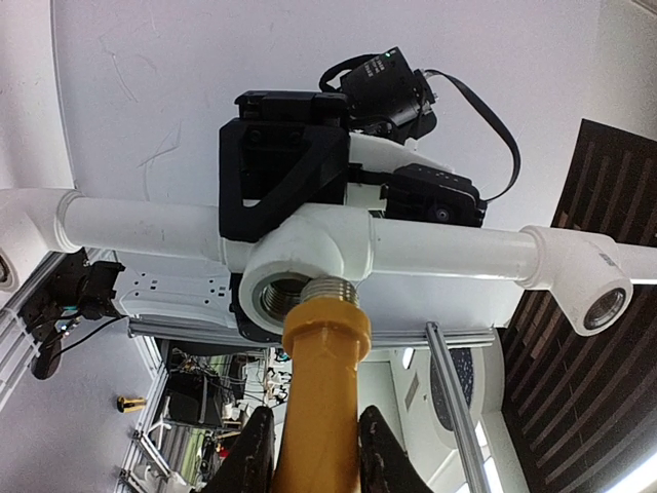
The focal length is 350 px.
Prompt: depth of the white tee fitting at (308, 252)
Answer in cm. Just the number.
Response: 12.3

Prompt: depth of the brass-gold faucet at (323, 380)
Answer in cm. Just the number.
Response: 8.4

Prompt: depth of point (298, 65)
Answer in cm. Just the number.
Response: 49.4

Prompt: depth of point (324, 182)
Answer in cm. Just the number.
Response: 15.8

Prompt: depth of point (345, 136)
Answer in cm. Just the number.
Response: 16.4

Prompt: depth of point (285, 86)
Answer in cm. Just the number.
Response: 51.2

